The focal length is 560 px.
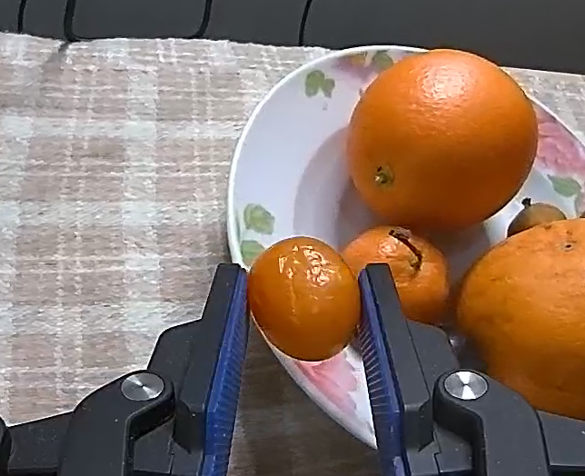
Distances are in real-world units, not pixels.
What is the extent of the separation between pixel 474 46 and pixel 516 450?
470 millimetres

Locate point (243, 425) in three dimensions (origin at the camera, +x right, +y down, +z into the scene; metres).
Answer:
(-0.015, 0.058, 0.165)

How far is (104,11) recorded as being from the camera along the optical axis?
14.42 inches

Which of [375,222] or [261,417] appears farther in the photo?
[375,222]

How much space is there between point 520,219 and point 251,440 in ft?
0.426

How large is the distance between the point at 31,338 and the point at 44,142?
0.248ft

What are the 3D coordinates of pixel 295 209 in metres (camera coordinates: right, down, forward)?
(0.001, -0.010, 0.188)

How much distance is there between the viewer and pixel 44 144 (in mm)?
192

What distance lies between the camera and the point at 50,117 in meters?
0.199

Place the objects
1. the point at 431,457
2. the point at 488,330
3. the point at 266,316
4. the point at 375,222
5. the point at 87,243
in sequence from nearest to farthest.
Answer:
the point at 431,457, the point at 266,316, the point at 488,330, the point at 87,243, the point at 375,222

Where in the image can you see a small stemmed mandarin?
[406,267]

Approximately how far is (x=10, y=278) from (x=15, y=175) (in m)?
0.040

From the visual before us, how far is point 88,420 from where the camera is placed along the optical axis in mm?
77

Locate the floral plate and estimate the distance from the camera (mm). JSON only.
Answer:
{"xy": [279, 152], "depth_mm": 188}

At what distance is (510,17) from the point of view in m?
0.446

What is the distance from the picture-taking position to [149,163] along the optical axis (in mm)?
202

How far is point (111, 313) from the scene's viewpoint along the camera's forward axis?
170 mm

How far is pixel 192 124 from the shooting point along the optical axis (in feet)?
0.714

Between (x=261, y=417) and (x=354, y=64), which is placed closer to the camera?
(x=261, y=417)
